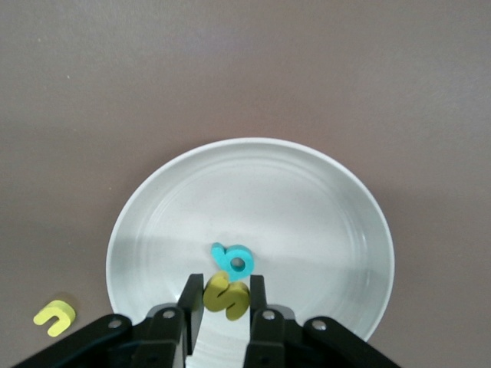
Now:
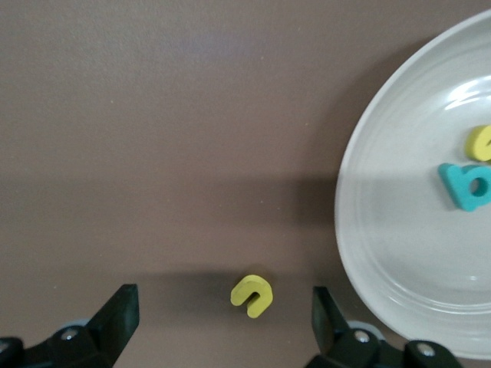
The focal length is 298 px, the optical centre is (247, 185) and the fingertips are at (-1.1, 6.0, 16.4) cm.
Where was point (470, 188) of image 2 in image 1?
[231, 265]
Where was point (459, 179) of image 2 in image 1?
[221, 257]
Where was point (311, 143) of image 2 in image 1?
[113, 204]
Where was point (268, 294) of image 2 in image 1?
[67, 318]
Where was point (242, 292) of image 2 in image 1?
[43, 315]
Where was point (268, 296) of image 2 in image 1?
[67, 319]
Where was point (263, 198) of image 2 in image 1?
[69, 242]
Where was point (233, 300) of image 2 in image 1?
[35, 320]
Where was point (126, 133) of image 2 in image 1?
out of view
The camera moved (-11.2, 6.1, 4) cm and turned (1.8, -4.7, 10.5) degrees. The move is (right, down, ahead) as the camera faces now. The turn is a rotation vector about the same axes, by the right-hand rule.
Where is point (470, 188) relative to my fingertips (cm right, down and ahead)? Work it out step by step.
Match in image 1: (231, 265)
Lens distortion: small
With the camera's turn undone = (231, 265) rotated by (-1.8, 4.7, -10.5) degrees = (271, 275)
Disparity in x = 271 − 470 = -199 px
Pixels from centre = 271 − 247 = 24 px
Depth = (focal length × move right − pixels from centre × move ahead) ÷ disparity = (298 × (-11.2) − 24 × 4) ÷ (-199) = (-3337.6 − 96) ÷ (-199) = -3433.6 ÷ (-199) = 17.3 cm
Right of the camera ≈ 13.1 cm
Down from the camera ≈ 0.2 cm
From the fingertips = (right, down, depth) − fingertips = (13.1, 0.2, 17.3) − (-1.1, 6.0, 16.4) = (14.2, -5.8, 0.9) cm
Between the fingers? no
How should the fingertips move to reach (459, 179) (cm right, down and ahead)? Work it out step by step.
Match in image 1: (221, 257)
Lens distortion: small
With the camera's turn undone = (221, 257) rotated by (-1.8, 4.7, -10.5) degrees = (260, 268)
Disparity in x = 260 − 459 = -199 px
Pixels from centre = 260 − 247 = 13 px
Depth = (focal length × move right − pixels from centre × move ahead) ÷ disparity = (298 × (-11.2) − 13 × 4) ÷ (-199) = (-3337.6 − 52) ÷ (-199) = -3389.6 ÷ (-199) = 17.0 cm
Right of the camera = (x − centre x) × depth ÷ focal length = (459 − 247) × 17.0 ÷ 298 = 12.1 cm
Down from the camera = (y − centre y) × depth ÷ focal length = (179 − 185) × 17.0 ÷ 298 = -0.3 cm
From the fingertips = (right, down, depth) − fingertips = (12.1, -0.3, 17.0) − (-1.1, 6.0, 16.4) = (13.2, -6.3, 0.6) cm
Between the fingers? no
